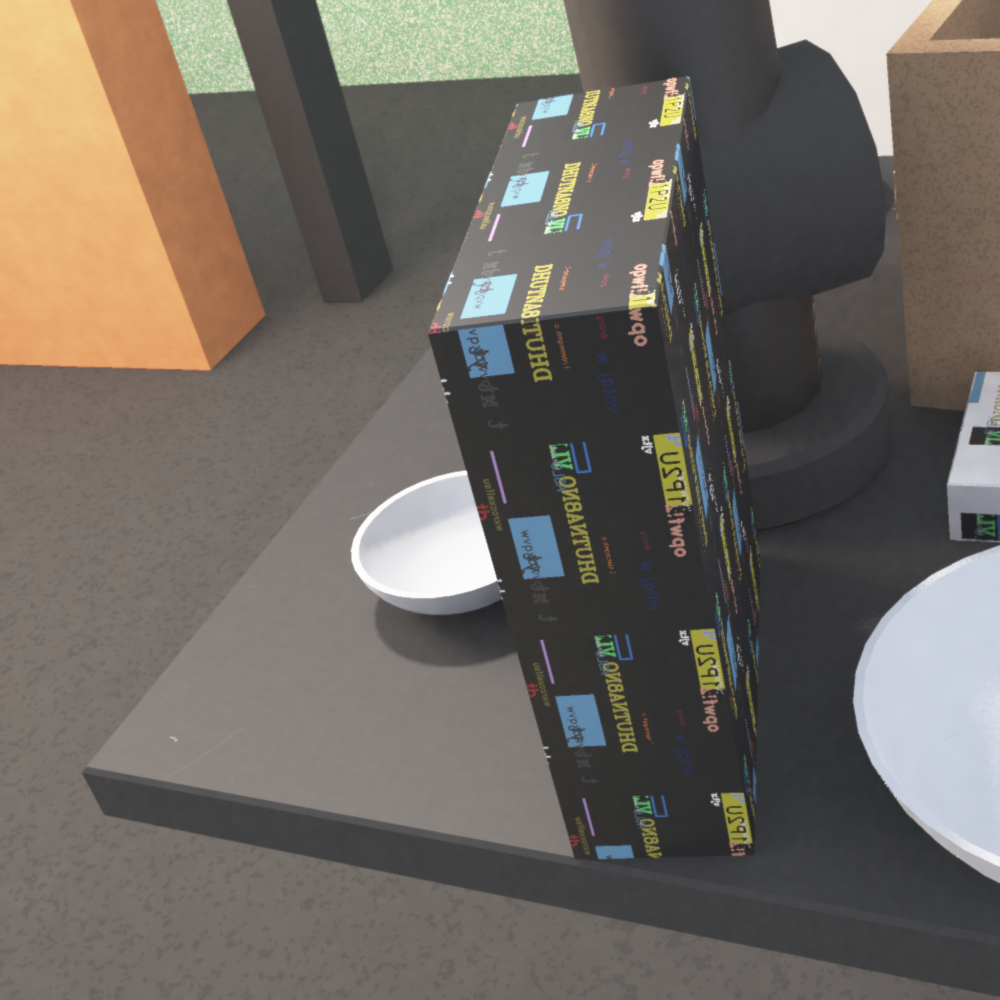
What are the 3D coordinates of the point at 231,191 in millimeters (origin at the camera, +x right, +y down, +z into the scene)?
(-650, -747, 3525)

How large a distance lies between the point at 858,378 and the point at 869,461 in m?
0.04

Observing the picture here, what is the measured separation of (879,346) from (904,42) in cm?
17.8

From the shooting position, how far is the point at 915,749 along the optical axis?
485 millimetres

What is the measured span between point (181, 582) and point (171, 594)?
2.8 cm

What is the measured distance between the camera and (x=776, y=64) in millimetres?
573

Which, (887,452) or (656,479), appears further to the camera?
(887,452)

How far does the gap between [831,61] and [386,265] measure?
238.5 cm

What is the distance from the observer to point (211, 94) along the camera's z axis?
422.3 cm

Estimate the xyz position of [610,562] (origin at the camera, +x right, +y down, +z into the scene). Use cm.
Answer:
(3.2, 1.8, 42.4)

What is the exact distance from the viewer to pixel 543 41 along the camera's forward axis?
3.67 metres

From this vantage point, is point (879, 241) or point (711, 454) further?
point (879, 241)

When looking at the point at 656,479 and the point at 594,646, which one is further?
the point at 594,646

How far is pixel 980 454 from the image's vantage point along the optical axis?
0.59 meters

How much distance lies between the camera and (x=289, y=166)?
2.72 m

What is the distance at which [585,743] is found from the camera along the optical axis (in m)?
0.47

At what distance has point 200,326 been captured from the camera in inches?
106.72
